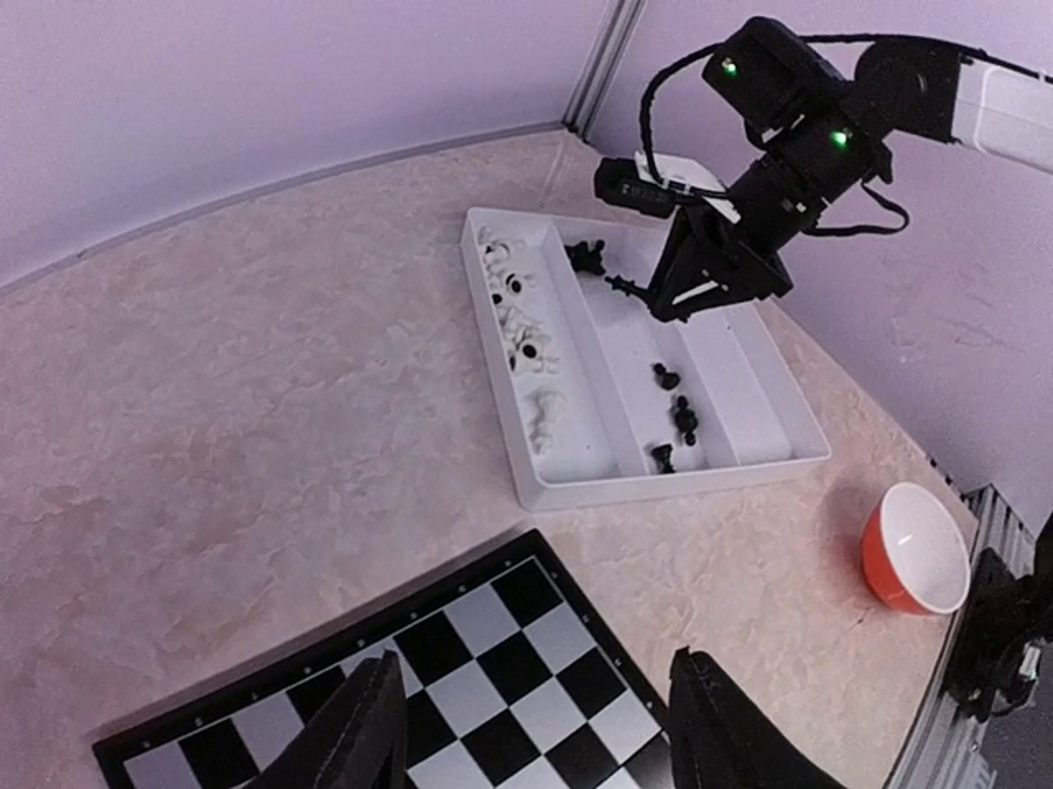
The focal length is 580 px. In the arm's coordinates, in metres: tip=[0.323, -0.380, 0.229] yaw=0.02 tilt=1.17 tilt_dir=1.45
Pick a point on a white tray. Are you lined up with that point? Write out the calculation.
White tray: at (759, 431)
Where the gripper would land if it went straight down: (405, 752)
Offset right in the picture ≈ 0.276 m
Offset up in the picture ≈ 0.254 m
Picture right, in the arm's axes = (cos(yaw), sin(yaw)) = (cos(0.02), sin(0.02)) = (1.000, 0.020)
Picture up, in the arm's axes = (-sin(yaw), cos(yaw)) = (-0.020, 1.000)
Move = offset right × picture right + offset up × picture up = 0.276 × (1.000, 0.020) + 0.254 × (-0.020, 1.000) = (0.271, 0.260) m
New position = tip + move = (0.323, -0.380) + (0.271, 0.260) = (0.594, -0.120) m
Distance to move = √(0.271² + 0.260²) = 0.376 m
Lined up (within 0.02 m)? 0.376 ≥ 0.02, so no
